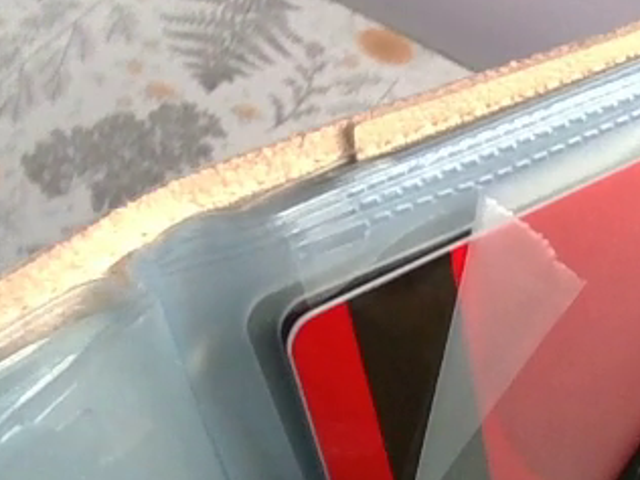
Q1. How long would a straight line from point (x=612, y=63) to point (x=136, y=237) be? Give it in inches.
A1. 2 inches.

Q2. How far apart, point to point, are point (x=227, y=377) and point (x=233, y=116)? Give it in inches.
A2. 22 inches.

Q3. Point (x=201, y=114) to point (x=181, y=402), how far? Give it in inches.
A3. 22 inches.

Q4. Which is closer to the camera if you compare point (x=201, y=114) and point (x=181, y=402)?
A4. Point (x=181, y=402).

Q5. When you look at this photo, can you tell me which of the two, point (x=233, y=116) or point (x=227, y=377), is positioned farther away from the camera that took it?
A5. Point (x=233, y=116).

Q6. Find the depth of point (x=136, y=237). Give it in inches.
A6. 3 inches.

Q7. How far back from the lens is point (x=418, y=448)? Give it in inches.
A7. 3 inches.

